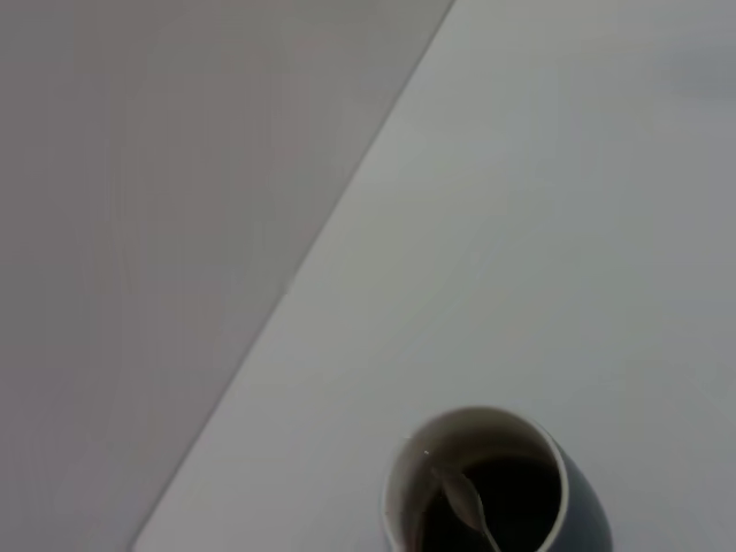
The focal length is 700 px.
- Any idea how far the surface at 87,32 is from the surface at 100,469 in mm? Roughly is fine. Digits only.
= 256
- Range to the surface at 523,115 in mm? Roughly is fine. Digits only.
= 587
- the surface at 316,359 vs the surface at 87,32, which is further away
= surface at 316,359
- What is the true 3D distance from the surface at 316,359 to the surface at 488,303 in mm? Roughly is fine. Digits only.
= 129
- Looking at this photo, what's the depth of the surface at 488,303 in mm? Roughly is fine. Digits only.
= 475
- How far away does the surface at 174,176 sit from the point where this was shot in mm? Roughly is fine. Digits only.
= 450
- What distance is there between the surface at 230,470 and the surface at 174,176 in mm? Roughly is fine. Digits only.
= 198
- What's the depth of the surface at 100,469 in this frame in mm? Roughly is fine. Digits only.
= 434
